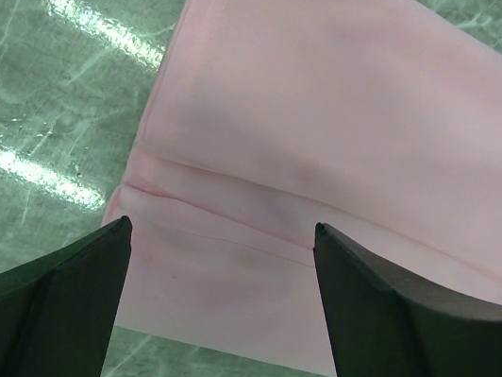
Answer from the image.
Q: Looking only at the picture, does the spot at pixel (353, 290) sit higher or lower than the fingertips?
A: In the picture, the spot at pixel (353, 290) appears lower than the fingertips.
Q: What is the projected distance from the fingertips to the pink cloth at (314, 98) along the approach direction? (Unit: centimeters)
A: The pink cloth at (314, 98) is 9.8 centimeters ahead.
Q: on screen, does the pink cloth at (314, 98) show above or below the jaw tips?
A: The pink cloth at (314, 98) appears above the jaw tips in the photo.
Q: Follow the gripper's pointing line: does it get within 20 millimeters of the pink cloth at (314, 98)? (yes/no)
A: no
